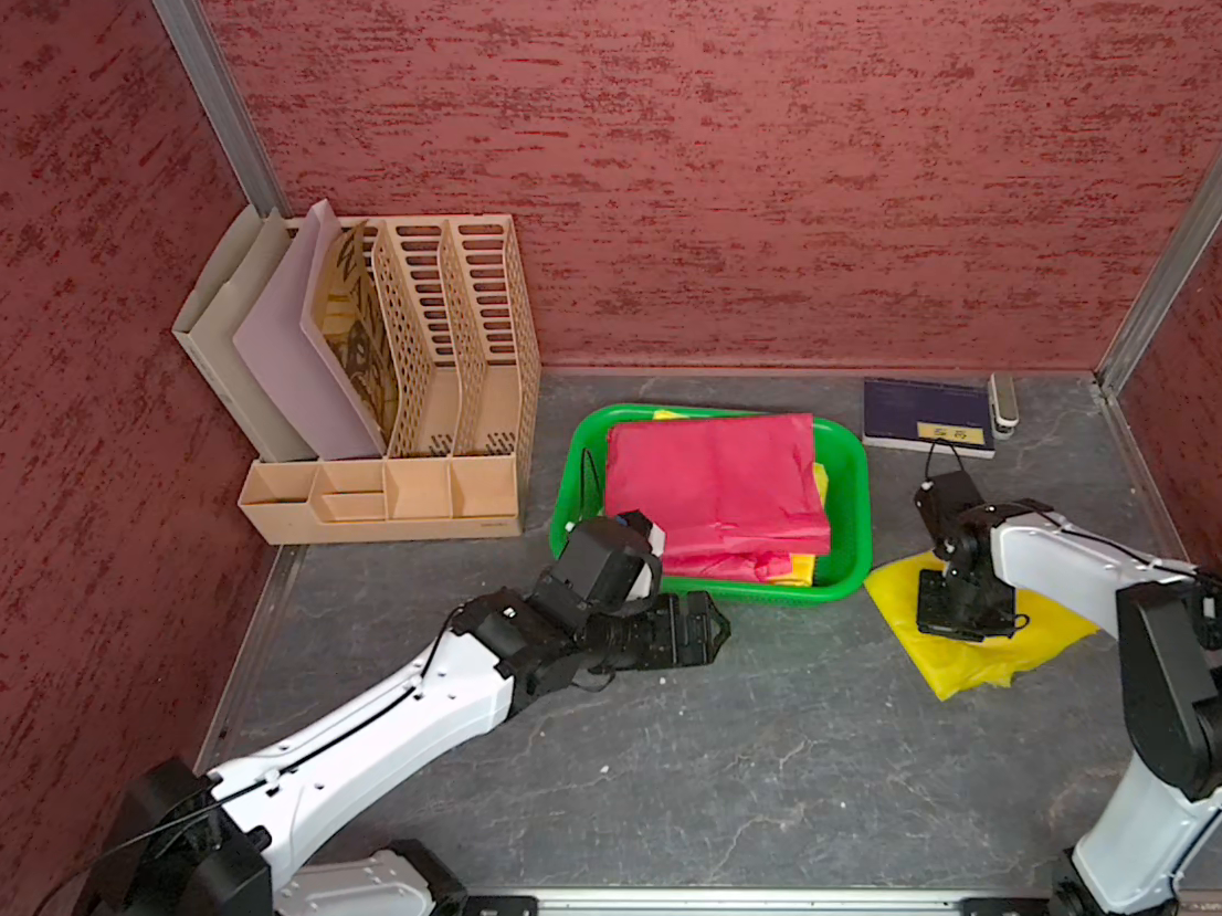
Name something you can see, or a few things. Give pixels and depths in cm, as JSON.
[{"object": "brown patterned folder", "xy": [354, 315], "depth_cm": 101.4}, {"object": "lilac folder", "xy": [284, 345], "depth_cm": 91.9}, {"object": "dark blue notebook", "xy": [918, 418], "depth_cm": 116.2}, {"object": "beige folder", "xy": [207, 328], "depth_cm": 85.5}, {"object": "beige plastic file organizer", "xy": [455, 383], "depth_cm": 118.0}, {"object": "small grey white eraser", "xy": [1000, 425], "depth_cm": 114.2}]
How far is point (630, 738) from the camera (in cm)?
88.0
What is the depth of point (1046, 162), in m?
0.993
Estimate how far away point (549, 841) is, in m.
0.815
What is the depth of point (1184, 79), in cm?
91.7
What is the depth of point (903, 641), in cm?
95.2
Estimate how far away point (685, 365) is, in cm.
126.1
